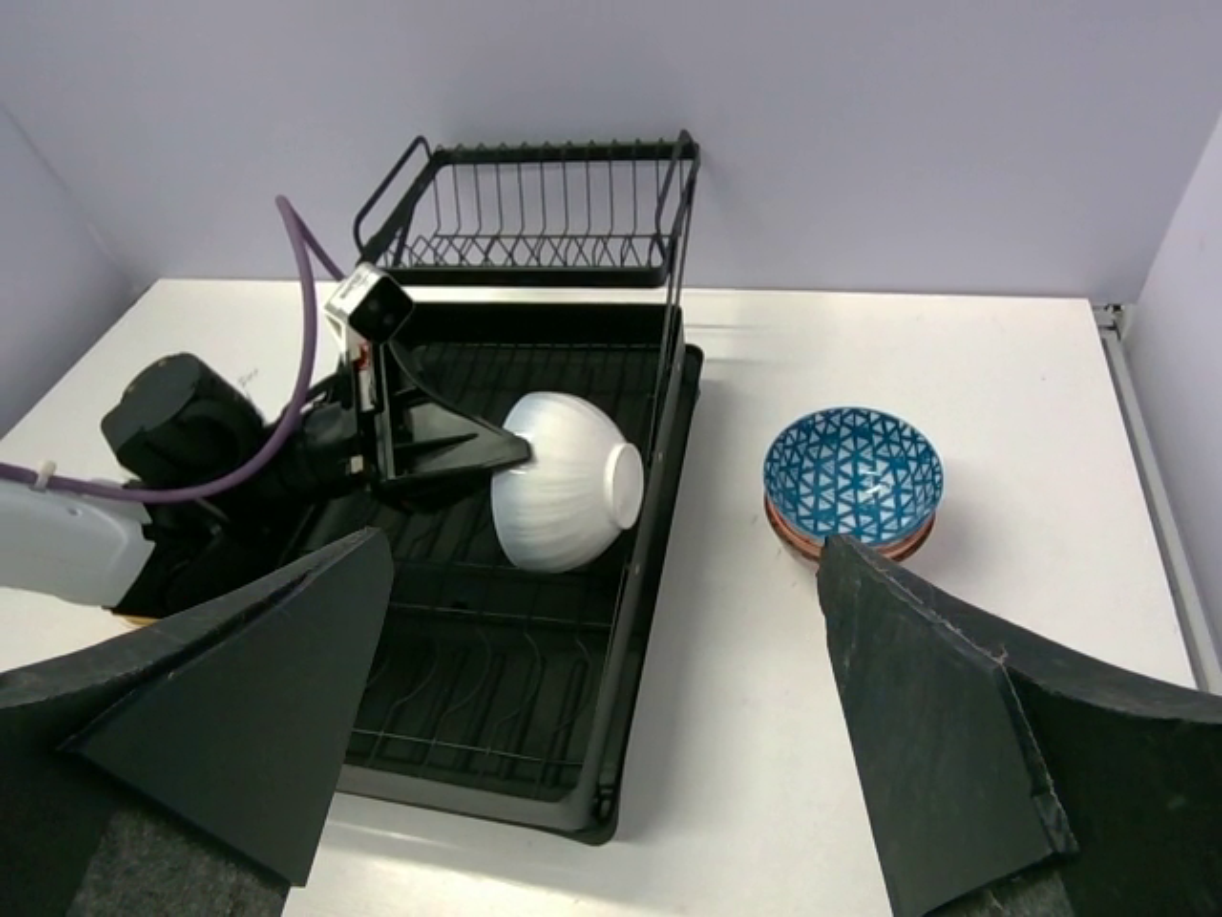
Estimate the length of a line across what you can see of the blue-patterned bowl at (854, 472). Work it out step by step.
Physical span: about 11.8 cm
Endpoints: (764, 465), (942, 484)
Span in pixels = sqrt((942 - 764)^2 + (484 - 465)^2) = 179 px
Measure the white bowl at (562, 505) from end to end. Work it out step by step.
Physical span: about 10.9 cm
Endpoints: (550, 572), (584, 401)
Span in pixels = sqrt((584 - 550)^2 + (572 - 401)^2) = 174 px
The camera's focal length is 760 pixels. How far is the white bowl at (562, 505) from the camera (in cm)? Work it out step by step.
Depth = focal length * physical span / span in pixels = 760 * 10.9 / 174 = 47.6 cm
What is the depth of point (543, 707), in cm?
49.3
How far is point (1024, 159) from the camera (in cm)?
63.5
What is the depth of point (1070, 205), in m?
0.66
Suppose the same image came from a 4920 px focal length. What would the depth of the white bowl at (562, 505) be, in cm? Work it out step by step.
Depth = focal length * physical span / span in pixels = 4920 * 10.9 / 174 = 308.2 cm
